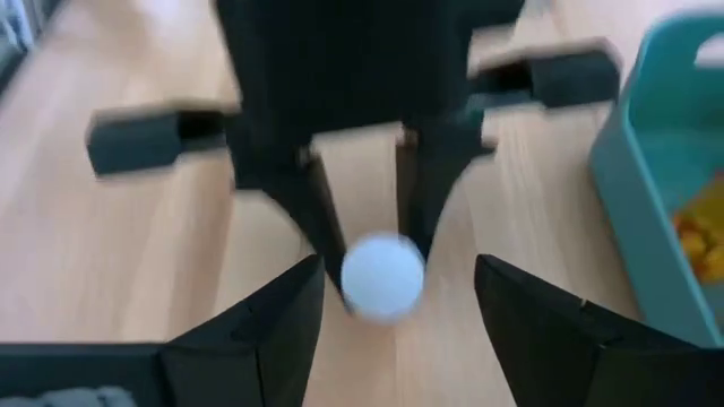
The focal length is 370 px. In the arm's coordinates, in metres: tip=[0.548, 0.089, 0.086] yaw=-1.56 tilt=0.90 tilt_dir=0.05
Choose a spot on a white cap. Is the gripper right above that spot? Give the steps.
White cap: pixel (382, 266)
Going straight down, the gripper lands at: (398, 274)
Error right in the image ≈ -0.005 m
Error up in the image ≈ 0.003 m
Image right, in the arm's axes = (cos(yaw), sin(yaw)) = (cos(-1.56), sin(-1.56)) = (0.011, -1.000)
Image up, in the arm's axes = (-sin(yaw), cos(yaw)) = (1.000, 0.011)
Move = error right * image right + error up * image up = -0.005 * (0.011, -1.000) + 0.003 * (1.000, 0.011) = (0.003, 0.005) m
Goal = tip + move = (0.548, 0.089) + (0.003, 0.005) = (0.551, 0.094) m
Distance to move = sqrt(0.003^2 + 0.005^2) = 0.006 m
Lined up (within 0.02 m)? 0.006 < 0.02, so yes
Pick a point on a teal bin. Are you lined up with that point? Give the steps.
Teal bin: pixel (657, 152)
Going straight down, the gripper lands at: (398, 274)
Error right in the image ≈ 0.169 m
Error up in the image ≈ 0.106 m
Image right, in the arm's axes = (cos(yaw), sin(yaw)) = (cos(-1.56), sin(-1.56)) = (0.011, -1.000)
Image up, in the arm's axes = (-sin(yaw), cos(yaw)) = (1.000, 0.011)
Move = error right * image right + error up * image up = 0.169 * (0.011, -1.000) + 0.106 * (1.000, 0.011) = (0.108, -0.168) m
Goal = tip + move = (0.548, 0.089) + (0.108, -0.168) = (0.656, -0.079) m
Distance to move = sqrt(0.108^2 + (-0.168)^2) = 0.200 m
Lined up (within 0.02 m)? 0.200 >= 0.02, so no
